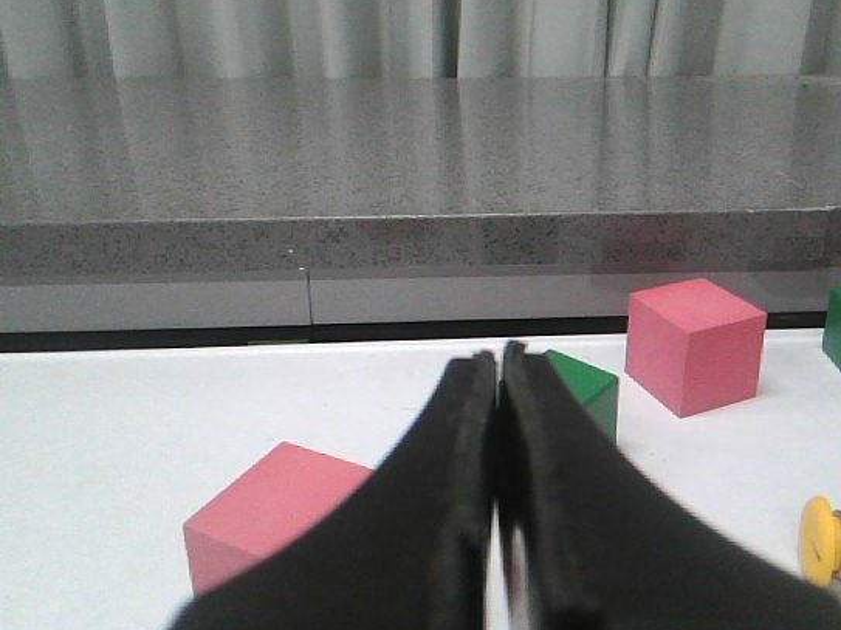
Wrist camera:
Determine the physical width of the pink cube near (x=697, y=336). In millimetres, please.
=> Approximately 84 millimetres
